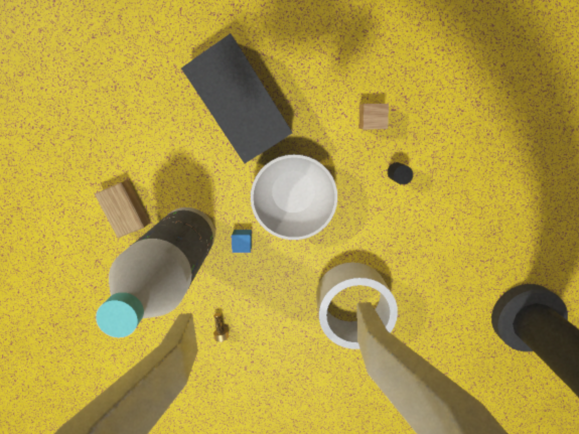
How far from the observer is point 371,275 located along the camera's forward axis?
17.80 inches

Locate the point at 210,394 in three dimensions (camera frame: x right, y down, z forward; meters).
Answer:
(-0.111, 0.250, 0.534)

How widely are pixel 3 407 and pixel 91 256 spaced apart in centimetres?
27.4

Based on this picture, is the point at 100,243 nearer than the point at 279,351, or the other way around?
the point at 100,243

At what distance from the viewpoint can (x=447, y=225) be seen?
0.472 metres

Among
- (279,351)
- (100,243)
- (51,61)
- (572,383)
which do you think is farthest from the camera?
(279,351)

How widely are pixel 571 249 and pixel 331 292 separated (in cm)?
31.7

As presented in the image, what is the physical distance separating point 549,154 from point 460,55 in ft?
0.534

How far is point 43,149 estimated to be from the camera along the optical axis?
443 mm

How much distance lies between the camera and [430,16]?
0.409 meters

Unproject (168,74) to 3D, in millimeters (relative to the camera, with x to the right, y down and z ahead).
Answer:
(-138, -163, 422)

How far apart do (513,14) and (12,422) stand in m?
0.838

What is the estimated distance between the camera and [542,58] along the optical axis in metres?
0.422

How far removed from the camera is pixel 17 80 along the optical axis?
42.2 centimetres

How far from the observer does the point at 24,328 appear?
50.5 centimetres

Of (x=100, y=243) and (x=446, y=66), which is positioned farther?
(x=100, y=243)

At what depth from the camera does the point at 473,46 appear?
0.418 metres
